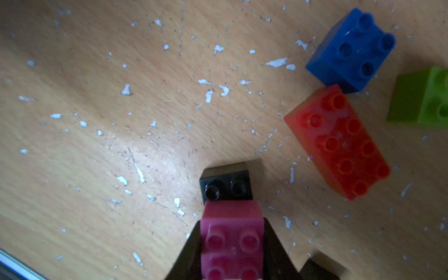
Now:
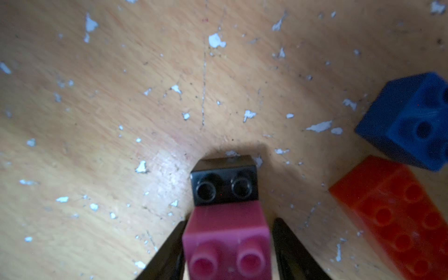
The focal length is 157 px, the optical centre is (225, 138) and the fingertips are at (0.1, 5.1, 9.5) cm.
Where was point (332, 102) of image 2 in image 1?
[287, 42]
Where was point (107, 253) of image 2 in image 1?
[93, 167]
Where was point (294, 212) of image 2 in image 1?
[255, 136]
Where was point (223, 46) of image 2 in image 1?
out of view
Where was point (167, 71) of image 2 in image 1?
[151, 6]
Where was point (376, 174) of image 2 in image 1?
[317, 96]
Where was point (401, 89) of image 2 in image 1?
[337, 27]
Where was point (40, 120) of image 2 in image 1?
[41, 43]
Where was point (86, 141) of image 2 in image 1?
[79, 64]
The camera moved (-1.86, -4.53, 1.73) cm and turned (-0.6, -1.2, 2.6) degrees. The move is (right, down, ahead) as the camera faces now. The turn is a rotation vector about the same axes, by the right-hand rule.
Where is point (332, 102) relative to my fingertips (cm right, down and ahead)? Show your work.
Match in image 1: (287, 42)
Lens distortion: small
Corrected for the turn = (287, 42) rotated by (0.6, 1.2, -2.6) degrees = (287, 36)
Shift in y = 36 - 102 = -66 px
Pixels from centre = 36 - 138 = -102 px
Depth = (focal length * move down - pixels from centre * move ahead) / shift = (157 * (-4.53) - (-102) * 1.73) / (-66) = (-711.21 - (-176.46)) / (-66) = -534.75 / (-66) = 8.1 cm
Right of the camera: about 5.5 cm
Down from the camera: about -1.7 cm
Offset = (right, down, depth) - fingertips = (5.5, -1.7, 8.1) - (0.1, 5.1, 9.5) = (5.4, -6.8, -1.4) cm
Is that point where the fingertips would close? no
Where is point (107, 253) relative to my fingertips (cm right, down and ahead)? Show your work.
Match in image 1: (93, 167)
Lens distortion: small
Corrected for the turn = (93, 167) rotated by (0.6, 1.2, -2.6) degrees = (100, 171)
Shift in y = 171 - 253 = -82 px
Pixels from centre = 171 - 138 = 33 px
Depth = (focal length * move down - pixels from centre * move ahead) / shift = (157 * (-4.53) - 33 * 1.73) / (-82) = (-711.21 - 57.09) / (-82) = -768.3 / (-82) = 9.4 cm
Right of the camera: about -7.1 cm
Down from the camera: about 6.4 cm
Offset = (right, down, depth) - fingertips = (-7.1, 6.4, 9.4) - (0.1, 5.1, 9.5) = (-7.2, 1.3, -0.1) cm
Is that point where the fingertips would close? no
